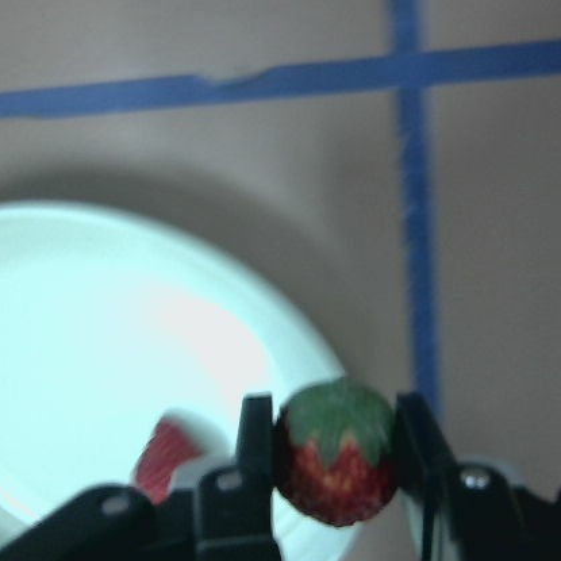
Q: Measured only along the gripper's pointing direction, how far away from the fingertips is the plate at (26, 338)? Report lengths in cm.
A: Ignoring sideways offset, the plate at (26, 338) is ahead of the fingertips along the gripper's axis by 7.7cm.
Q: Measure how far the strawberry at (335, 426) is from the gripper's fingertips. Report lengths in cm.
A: The strawberry at (335, 426) lies roughly 2.4cm from the fingertips.
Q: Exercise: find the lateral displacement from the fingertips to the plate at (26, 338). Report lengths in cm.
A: The lateral move that lines the hand up with the plate at (26, 338) is 11.2cm to the left.
